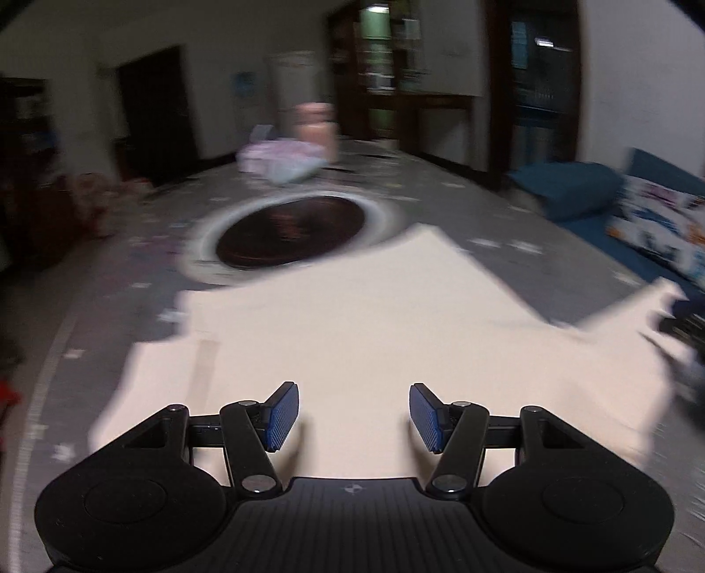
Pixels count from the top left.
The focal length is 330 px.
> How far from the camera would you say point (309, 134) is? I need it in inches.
26in.
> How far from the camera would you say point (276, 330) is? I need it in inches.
10in.
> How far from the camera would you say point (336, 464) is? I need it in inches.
7in.
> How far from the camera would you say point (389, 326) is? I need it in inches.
10in.
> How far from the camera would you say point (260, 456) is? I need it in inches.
3in.
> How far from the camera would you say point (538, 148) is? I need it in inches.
103in.
